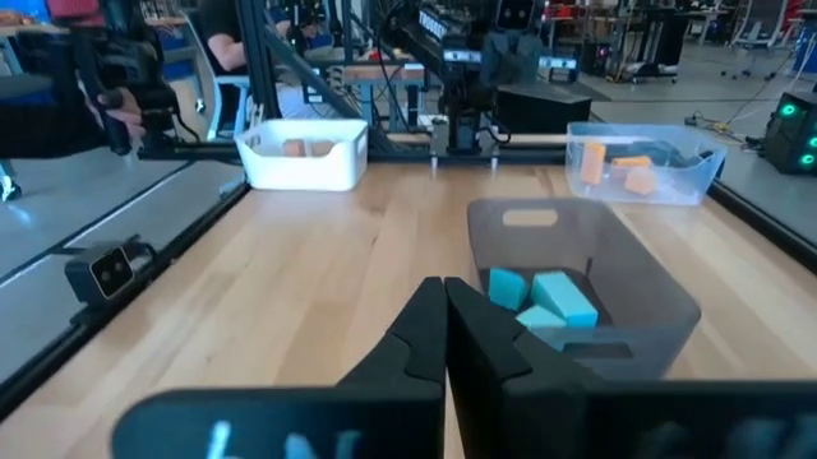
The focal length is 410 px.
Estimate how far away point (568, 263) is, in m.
0.457
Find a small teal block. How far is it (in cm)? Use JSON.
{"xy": [557, 293], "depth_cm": 36.6}
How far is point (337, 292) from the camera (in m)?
0.434
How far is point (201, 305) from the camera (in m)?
0.420
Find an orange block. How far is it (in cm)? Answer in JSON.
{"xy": [594, 148], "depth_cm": 61.4}
